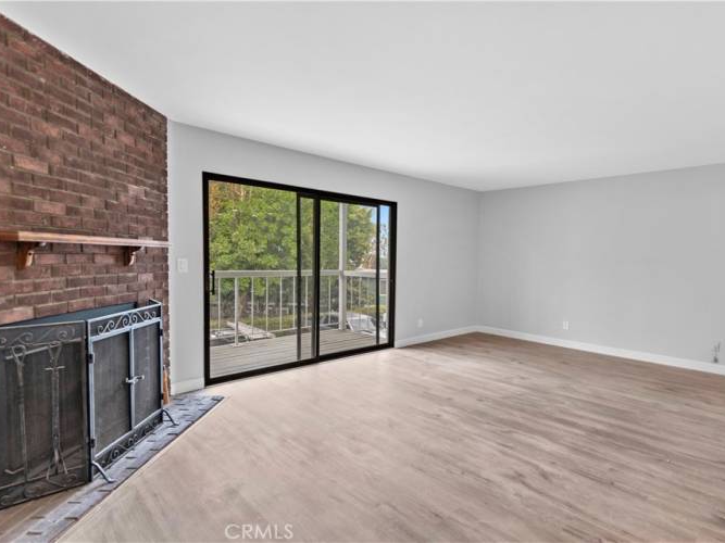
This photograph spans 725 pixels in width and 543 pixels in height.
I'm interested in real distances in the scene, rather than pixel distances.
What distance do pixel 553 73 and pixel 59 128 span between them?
3044mm

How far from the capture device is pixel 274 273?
5444 mm

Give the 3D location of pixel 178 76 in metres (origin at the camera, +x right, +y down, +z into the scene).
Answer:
(-1.22, -1.31, 2.65)

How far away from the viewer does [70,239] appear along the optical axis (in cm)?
215

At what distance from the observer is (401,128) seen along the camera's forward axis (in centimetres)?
347

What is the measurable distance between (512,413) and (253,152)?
3567 millimetres

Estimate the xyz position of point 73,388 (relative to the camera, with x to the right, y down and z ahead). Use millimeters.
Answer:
(-1628, 662, 2278)

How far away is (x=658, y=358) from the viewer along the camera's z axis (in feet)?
15.5

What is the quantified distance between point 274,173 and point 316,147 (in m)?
0.54

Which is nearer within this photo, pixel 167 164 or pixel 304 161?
pixel 167 164

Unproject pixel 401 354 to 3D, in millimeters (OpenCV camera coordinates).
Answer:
(554, 1142, 5188)

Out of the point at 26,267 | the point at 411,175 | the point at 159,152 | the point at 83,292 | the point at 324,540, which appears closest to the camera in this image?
the point at 324,540

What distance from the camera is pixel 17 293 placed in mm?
2147

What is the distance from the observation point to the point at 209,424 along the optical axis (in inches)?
120

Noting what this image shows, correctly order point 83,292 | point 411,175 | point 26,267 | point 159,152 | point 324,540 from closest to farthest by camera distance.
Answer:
1. point 324,540
2. point 26,267
3. point 83,292
4. point 159,152
5. point 411,175

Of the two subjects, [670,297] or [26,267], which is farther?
[670,297]

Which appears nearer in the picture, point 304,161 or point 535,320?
point 304,161

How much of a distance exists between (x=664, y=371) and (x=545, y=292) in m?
1.90

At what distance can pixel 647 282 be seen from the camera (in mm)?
4815

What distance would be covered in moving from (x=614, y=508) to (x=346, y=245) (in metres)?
4.06

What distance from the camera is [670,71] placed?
2.22m

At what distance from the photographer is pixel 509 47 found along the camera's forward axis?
2.06 m

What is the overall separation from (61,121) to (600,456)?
4033mm
